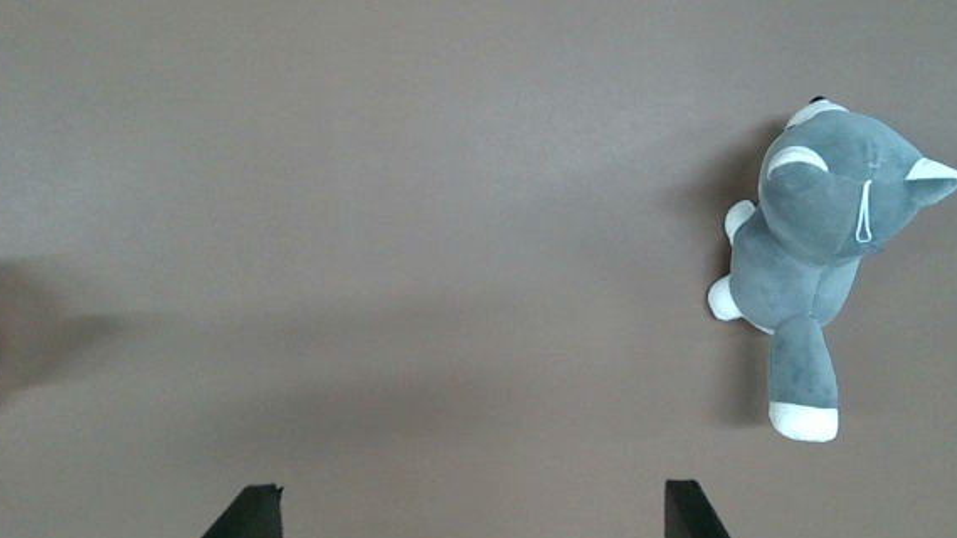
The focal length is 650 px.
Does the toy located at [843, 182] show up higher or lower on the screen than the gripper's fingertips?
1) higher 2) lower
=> 1
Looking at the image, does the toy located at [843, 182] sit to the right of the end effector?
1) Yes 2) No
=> 1
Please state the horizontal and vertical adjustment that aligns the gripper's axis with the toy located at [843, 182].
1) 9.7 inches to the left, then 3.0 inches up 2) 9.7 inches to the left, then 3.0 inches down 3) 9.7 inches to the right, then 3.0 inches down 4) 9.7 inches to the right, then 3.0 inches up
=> 4
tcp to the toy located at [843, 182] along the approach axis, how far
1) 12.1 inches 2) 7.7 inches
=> 1
